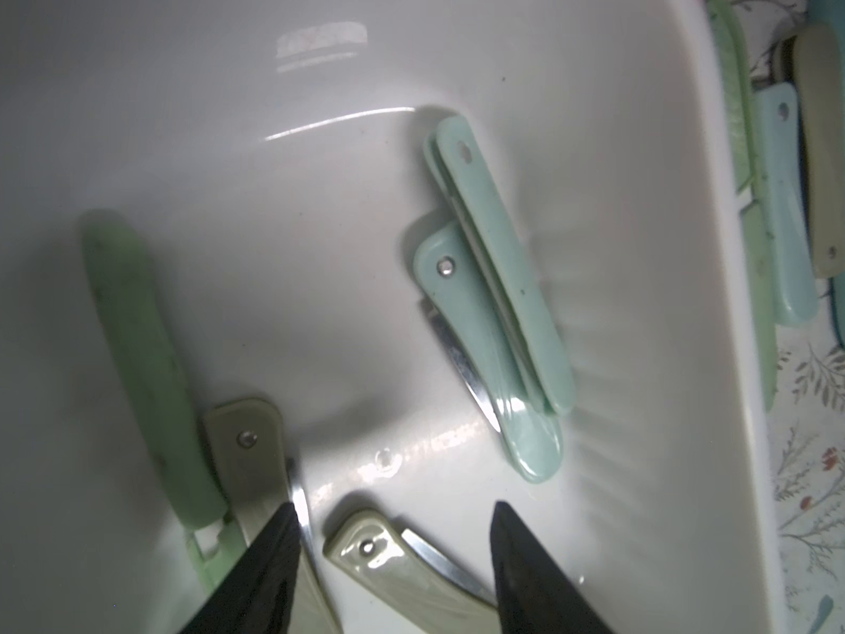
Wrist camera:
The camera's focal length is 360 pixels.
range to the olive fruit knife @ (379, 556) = 13cm
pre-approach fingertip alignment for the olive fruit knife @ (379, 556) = left: 0cm; down: 4cm
